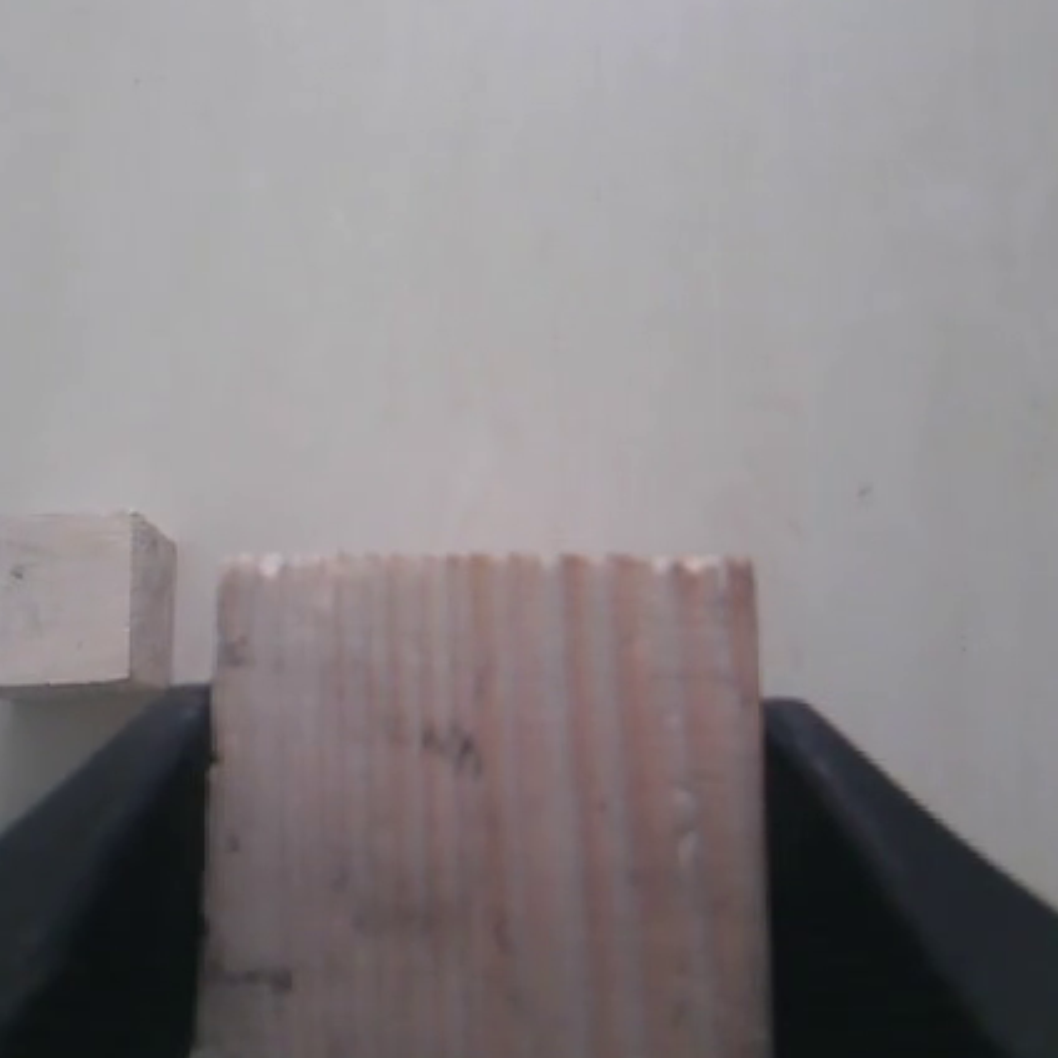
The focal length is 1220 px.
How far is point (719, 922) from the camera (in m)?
0.098
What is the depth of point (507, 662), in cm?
10.3
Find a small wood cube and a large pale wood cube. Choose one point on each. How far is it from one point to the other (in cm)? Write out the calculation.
Small wood cube: pixel (66, 597), depth ≈ 27.8 cm
Large pale wood cube: pixel (557, 837), depth ≈ 8.8 cm
Offset in the image plane ≈ 9.9 cm
Depth offset = 27.8 − 8.8 = 19.0 cm
Straight-line distance = √(offset in the image plane² + depth offset²) = √(9.9² + 19.0²) = 21.4 cm
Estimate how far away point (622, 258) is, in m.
0.339
